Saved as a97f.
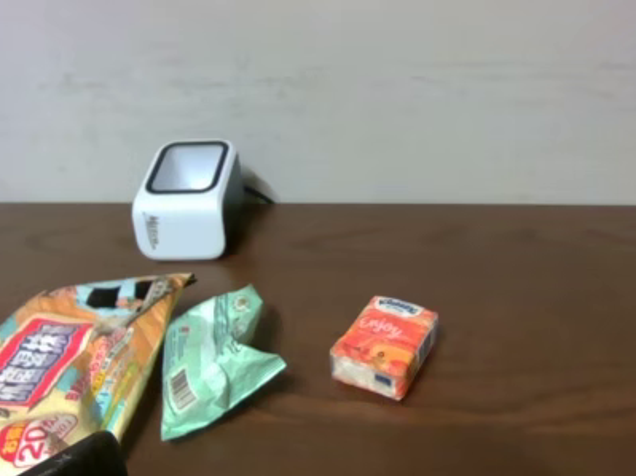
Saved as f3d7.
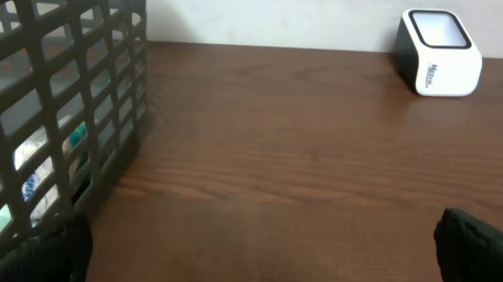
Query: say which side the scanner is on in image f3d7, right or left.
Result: right
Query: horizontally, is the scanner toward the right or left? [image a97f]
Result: left
